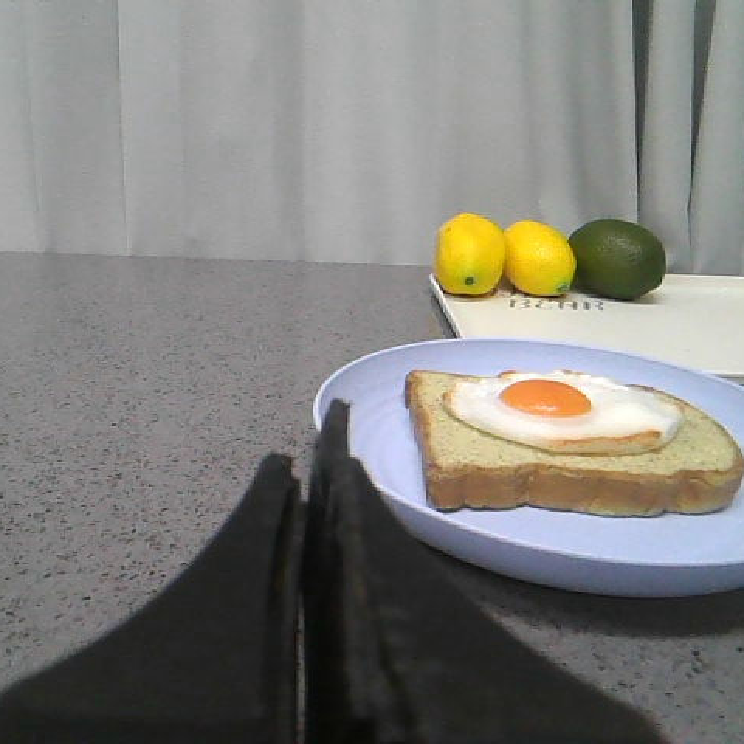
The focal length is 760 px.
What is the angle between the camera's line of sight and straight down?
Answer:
69°
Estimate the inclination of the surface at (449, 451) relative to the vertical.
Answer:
88°
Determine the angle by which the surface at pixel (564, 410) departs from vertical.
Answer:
78°
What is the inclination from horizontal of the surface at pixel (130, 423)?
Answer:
0°
